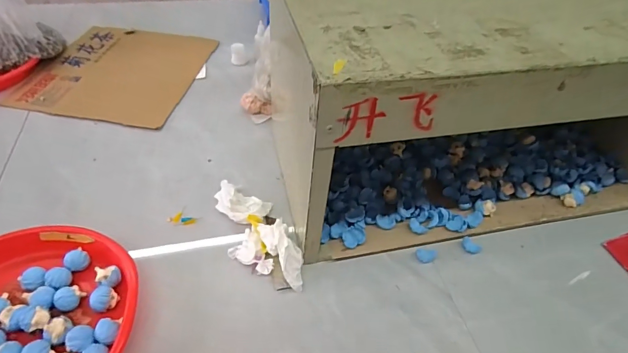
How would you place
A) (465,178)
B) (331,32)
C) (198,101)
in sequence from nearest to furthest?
(331,32) < (465,178) < (198,101)

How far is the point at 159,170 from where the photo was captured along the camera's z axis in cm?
60.9

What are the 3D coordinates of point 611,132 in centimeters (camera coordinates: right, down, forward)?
(48.5, -7.2, 61.3)

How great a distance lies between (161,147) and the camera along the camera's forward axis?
2.111 ft

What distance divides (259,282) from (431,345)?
0.22 metres

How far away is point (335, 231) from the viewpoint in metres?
0.52

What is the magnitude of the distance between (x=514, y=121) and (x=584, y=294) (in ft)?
0.91

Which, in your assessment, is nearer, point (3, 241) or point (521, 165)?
point (3, 241)

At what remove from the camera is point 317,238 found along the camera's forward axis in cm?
46.4

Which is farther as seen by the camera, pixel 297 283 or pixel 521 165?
pixel 521 165

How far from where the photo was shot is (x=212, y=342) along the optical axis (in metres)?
0.43

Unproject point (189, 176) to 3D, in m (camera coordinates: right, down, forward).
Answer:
(-0.199, 0.000, 0.602)

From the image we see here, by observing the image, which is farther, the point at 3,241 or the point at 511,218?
the point at 511,218

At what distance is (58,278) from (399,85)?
1.436 feet

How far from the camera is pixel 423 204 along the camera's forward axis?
1.794 ft

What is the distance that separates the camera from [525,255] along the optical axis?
53.1 centimetres

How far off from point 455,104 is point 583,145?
44.8 centimetres

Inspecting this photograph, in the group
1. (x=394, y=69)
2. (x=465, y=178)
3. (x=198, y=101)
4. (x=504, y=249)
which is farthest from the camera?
(x=198, y=101)

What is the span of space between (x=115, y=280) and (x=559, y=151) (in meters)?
0.69

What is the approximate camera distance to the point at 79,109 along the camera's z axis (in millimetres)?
688

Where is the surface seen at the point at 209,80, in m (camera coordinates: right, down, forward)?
(-0.220, -0.201, 0.786)

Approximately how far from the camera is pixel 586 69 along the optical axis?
356 millimetres

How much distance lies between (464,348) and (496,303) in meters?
0.08
